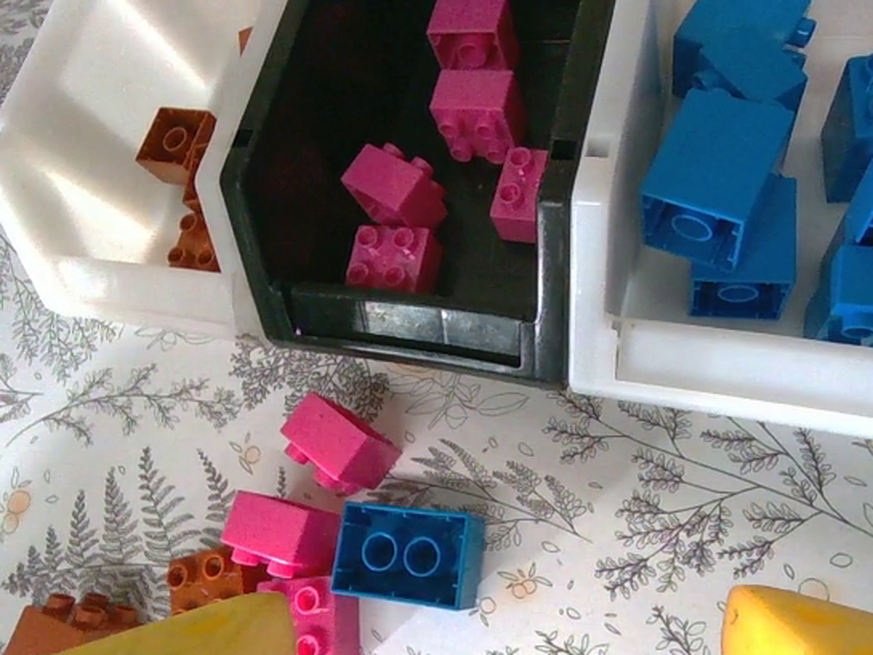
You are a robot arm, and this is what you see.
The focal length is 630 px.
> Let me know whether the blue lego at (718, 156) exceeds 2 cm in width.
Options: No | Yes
Yes
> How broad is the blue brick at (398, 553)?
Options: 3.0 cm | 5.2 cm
3.0 cm
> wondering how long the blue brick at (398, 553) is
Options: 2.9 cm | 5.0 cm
5.0 cm
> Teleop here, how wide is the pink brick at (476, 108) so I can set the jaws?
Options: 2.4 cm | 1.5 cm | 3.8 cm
3.8 cm
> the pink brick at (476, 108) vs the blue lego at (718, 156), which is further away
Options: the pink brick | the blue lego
the pink brick
